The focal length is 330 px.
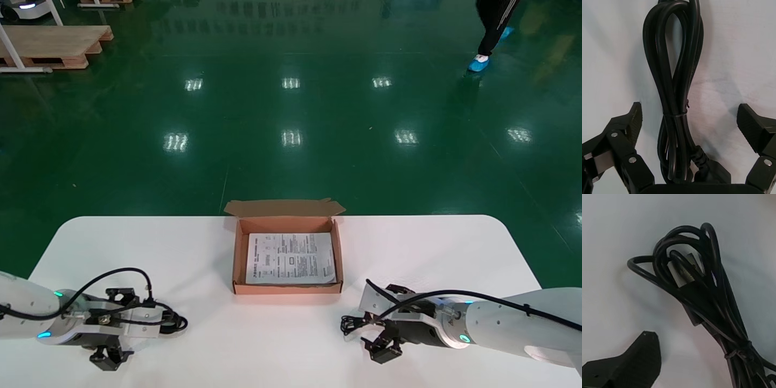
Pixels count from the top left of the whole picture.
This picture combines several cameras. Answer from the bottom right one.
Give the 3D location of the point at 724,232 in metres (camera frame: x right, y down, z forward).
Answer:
(0.025, -0.032, 0.181)

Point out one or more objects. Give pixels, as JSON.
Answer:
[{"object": "thin black cable", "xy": [720, 311]}]

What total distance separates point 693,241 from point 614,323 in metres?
0.057

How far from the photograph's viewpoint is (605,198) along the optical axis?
176mm

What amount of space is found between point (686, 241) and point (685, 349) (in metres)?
0.055

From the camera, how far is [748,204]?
18.5 cm

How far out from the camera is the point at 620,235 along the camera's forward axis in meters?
0.175

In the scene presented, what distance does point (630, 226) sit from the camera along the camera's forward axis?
176mm

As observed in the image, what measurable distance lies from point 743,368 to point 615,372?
0.067 m

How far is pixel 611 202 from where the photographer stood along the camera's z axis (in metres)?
0.176

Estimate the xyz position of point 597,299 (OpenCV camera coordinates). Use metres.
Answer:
(-0.040, 0.005, 0.170)

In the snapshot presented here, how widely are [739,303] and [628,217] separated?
0.073m

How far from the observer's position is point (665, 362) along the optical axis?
0.170 meters

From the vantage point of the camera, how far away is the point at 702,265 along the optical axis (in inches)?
6.61

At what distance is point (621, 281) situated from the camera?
0.173m
